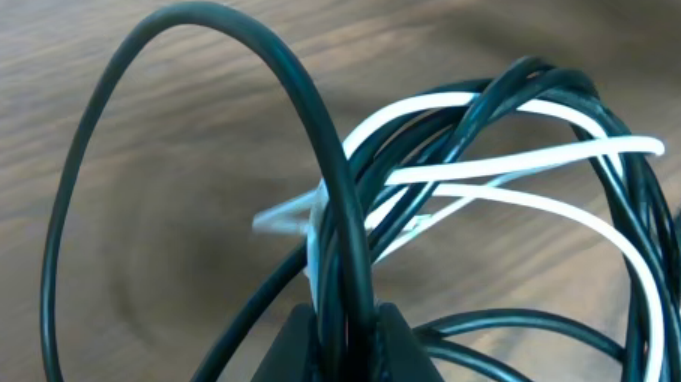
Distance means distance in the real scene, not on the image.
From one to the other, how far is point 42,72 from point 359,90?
197 mm

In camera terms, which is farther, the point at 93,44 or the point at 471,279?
the point at 93,44

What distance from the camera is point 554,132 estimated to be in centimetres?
31.1

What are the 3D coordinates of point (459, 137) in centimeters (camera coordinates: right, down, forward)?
(2.6, -1.2, 10.4)

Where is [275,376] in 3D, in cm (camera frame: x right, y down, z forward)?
(-0.9, 2.5, 6.8)

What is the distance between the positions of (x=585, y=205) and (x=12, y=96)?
1.150 ft

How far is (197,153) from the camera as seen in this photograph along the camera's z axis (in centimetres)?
28.5

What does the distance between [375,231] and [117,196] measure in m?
0.210

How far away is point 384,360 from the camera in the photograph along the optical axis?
7.3 cm

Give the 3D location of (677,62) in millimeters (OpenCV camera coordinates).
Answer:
(243, -93, 340)

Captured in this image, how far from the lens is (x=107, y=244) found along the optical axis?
0.261 m

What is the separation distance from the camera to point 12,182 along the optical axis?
270 millimetres

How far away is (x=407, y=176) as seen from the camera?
105 millimetres

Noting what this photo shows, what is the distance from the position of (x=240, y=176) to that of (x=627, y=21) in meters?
0.305

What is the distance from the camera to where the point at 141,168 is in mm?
279

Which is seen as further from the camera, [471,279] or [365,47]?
[365,47]

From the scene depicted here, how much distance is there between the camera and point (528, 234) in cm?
28.1

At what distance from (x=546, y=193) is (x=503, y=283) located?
0.064 m

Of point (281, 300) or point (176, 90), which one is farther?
point (176, 90)

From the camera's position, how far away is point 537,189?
11.50 inches

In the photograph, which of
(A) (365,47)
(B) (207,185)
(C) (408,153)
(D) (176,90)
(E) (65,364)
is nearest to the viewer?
(C) (408,153)

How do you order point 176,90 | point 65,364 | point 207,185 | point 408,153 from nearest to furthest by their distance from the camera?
1. point 408,153
2. point 65,364
3. point 207,185
4. point 176,90

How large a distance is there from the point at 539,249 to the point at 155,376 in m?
0.213
